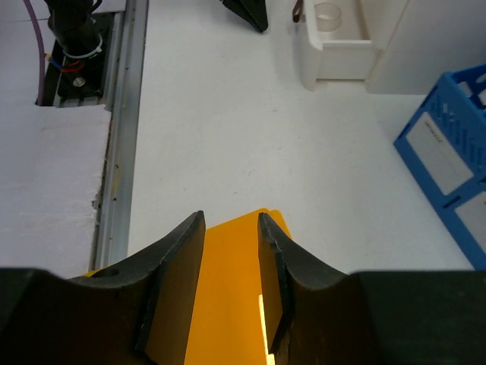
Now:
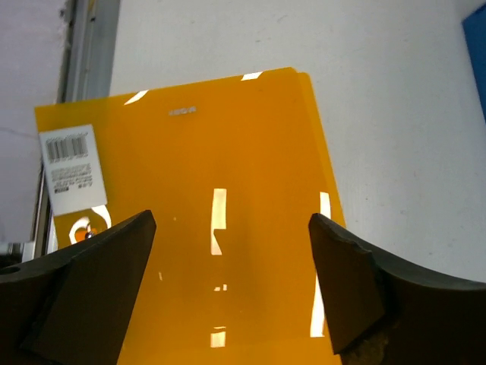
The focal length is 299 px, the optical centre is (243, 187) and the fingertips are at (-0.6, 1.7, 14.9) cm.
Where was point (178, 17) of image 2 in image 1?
[173, 187]
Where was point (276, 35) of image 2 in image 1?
[248, 185]
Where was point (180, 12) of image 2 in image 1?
[175, 184]
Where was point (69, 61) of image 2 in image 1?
[98, 234]
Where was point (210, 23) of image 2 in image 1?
[198, 187]
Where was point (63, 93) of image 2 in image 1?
[94, 259]
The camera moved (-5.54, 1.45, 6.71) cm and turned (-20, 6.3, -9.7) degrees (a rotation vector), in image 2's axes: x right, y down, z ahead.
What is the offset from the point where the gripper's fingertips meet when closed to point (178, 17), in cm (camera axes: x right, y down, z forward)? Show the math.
Match in image 1: (173, 187)
Lens distortion: too large to triangulate
Estimated depth ≈ 27.7 cm
Right of the camera ≈ -6.1 cm
Down from the camera ≈ -15.9 cm
From the fingertips = (right, down, depth) - fingertips = (-6.1, -15.9, 27.7) - (-0.6, 1.7, 14.9) = (-5.5, -17.6, 12.8) cm
Would the fingertips close on that exact spot? no
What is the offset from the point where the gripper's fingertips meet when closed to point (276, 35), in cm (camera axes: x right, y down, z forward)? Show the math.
Match in image 1: (248, 185)
Lens distortion: small
With the camera's turn undone = (248, 185) rotated by (20, -6.3, 9.7) degrees = (224, 74)
Parallax in x = 224 - 276 = -52 px
Pixels from centre = 224 - 243 = -19 px
Depth = (focal length * move right - pixels from centre * move ahead) / parallax = (299 * (-5.54) - (-19) * 6.71) / (-52) = (-1656.46 - (-127.49)) / (-52) = -1528.97 / (-52) = 29.4 cm
Right of the camera ≈ 3.3 cm
Down from the camera ≈ -15.1 cm
From the fingertips = (right, down, depth) - fingertips = (3.3, -15.1, 29.4) - (-0.6, 1.7, 14.9) = (3.9, -16.8, 14.5) cm
Would the fingertips close on that exact spot? no
